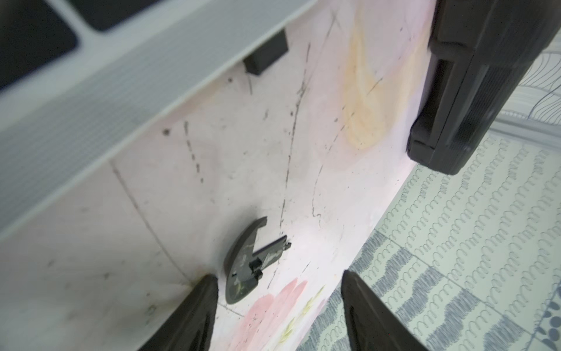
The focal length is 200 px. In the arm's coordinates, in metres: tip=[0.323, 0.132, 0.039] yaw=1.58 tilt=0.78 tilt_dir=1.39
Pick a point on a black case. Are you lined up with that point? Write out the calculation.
Black case: pixel (489, 37)
Going straight down, the gripper lands at: (252, 253)
Gap right in the picture ≈ 0.172 m
Gap up in the picture ≈ 0.091 m
Picture right, in the arm's axes = (cos(yaw), sin(yaw)) = (cos(1.58), sin(1.58)) = (-0.009, 1.000)
Picture up, in the arm's axes = (-sin(yaw), cos(yaw)) = (-1.000, -0.009)
Move = gap right * picture right + gap up * picture up = 0.172 * (-0.009, 1.000) + 0.091 * (-1.000, -0.009) = (-0.093, 0.171) m
New position = tip + move = (0.323, 0.132) + (-0.093, 0.171) = (0.230, 0.303) m
Length of the move = sqrt((-0.093)^2 + 0.171^2) = 0.195 m
Lined up (within 0.02 m)? 0.195 >= 0.02, so no
